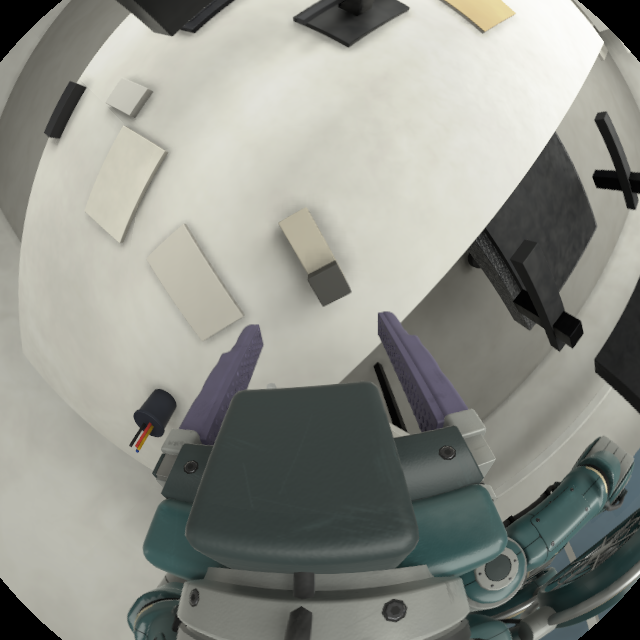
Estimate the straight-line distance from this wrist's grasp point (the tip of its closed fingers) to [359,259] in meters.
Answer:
0.306

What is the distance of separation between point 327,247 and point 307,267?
0.147ft

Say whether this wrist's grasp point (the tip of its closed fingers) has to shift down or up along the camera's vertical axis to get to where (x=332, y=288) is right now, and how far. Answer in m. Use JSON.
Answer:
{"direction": "up", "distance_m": 0.053}

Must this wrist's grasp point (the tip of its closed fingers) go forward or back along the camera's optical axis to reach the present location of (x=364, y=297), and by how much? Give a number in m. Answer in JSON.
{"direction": "forward", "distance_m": 0.302}

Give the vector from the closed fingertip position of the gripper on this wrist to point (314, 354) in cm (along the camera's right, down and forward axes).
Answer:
(-1.1, 6.7, 35.2)

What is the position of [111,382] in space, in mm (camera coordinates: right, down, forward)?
(-655, 196, 566)

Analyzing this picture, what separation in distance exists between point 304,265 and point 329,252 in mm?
45

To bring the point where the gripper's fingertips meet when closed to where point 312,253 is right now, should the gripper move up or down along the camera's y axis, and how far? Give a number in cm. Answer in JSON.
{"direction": "up", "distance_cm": 11.0}

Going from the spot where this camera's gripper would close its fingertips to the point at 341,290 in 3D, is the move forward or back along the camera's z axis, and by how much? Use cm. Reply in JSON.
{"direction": "forward", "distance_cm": 19.8}

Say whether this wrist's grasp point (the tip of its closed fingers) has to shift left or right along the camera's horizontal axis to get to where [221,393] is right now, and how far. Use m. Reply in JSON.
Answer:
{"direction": "left", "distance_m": 0.042}

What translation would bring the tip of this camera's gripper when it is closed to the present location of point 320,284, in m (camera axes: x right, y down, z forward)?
(0.001, -0.059, 0.194)

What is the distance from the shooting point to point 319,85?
0.997ft

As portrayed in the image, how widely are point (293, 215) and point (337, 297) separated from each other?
0.143 m

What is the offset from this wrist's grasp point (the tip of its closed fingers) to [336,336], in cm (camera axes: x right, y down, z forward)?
(3.4, 2.7, 33.5)

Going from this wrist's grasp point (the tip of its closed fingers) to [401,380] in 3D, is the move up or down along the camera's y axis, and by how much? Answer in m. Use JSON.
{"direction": "down", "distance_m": 0.023}

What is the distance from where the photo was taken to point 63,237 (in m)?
0.382

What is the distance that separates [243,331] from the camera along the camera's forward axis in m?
0.156

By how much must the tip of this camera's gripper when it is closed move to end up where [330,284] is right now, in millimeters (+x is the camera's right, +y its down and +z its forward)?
(16, -59, 194)

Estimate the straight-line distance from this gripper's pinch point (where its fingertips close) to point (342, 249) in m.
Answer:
0.300

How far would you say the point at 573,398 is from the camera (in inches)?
42.66
